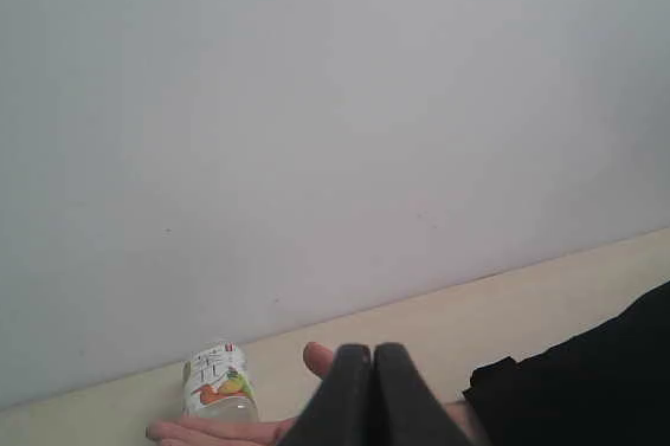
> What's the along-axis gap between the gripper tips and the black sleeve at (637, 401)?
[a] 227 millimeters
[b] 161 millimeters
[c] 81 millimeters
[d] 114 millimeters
b
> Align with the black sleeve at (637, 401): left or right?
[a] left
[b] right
b
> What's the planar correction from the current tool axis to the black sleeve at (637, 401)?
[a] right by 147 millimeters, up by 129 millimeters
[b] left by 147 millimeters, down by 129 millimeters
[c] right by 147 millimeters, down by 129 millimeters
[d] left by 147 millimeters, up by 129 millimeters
c
